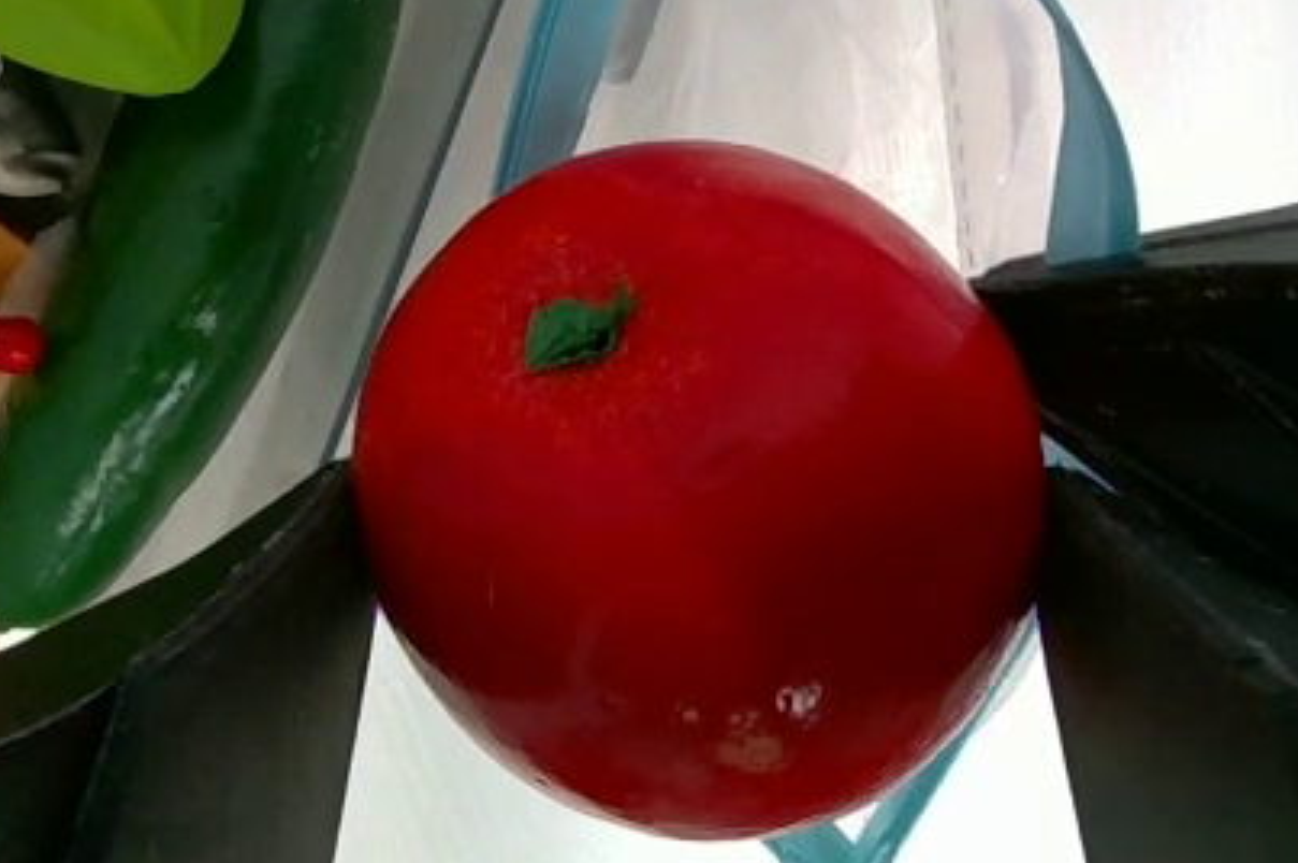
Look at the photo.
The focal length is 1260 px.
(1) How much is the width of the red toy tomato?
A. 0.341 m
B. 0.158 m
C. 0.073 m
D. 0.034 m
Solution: C. 0.073 m
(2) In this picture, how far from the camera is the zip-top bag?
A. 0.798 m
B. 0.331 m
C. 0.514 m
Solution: B. 0.331 m
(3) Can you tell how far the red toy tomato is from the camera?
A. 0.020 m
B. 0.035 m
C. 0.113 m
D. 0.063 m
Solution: C. 0.113 m
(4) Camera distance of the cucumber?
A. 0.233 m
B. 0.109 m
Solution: A. 0.233 m
